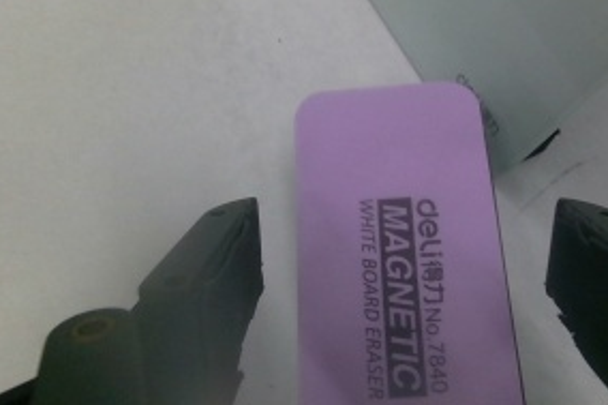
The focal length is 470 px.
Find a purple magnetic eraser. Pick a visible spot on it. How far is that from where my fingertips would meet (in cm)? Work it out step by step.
Where the fingertips would meet: at (399, 234), depth ≈ 11.2 cm
Purple magnetic eraser: at (412, 378), depth ≈ 10.4 cm
Forward = object depth - fingertip depth = 10.4 - 11.2 = -0.8 cm
Right of the fingertips ≈ 0.2 cm
Down from the fingertips ≈ 3.1 cm
Total distance = √(forward² + right² + down²) = √((-0.8)² + 0.2² + 3.1²) = 3.2 cm
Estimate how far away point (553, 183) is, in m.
0.146
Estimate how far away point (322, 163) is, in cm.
12.1
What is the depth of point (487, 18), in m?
0.127
